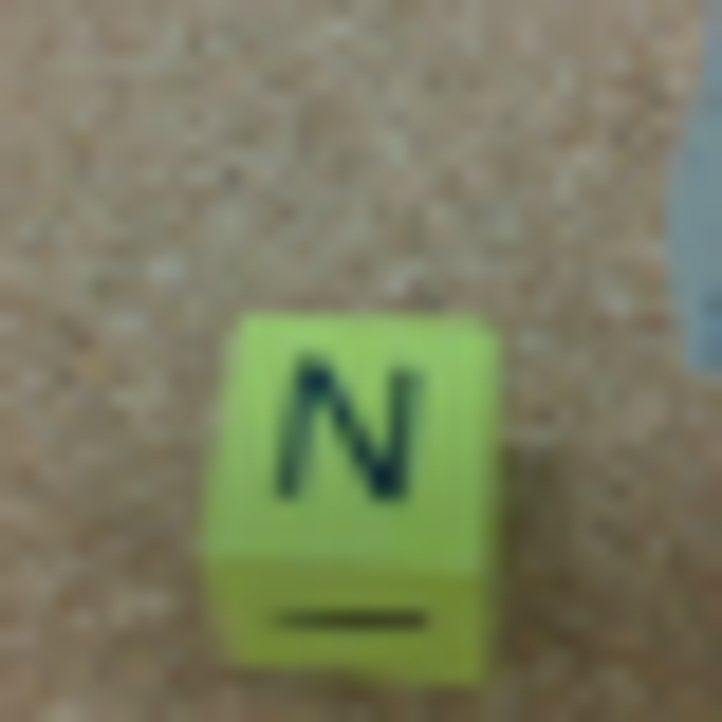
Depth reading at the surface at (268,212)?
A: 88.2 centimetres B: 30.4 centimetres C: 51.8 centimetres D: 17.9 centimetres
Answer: B
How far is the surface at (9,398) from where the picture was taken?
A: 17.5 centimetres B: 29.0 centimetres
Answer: B
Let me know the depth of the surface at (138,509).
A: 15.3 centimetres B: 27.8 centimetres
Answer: B
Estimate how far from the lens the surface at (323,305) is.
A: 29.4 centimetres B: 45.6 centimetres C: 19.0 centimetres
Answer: A
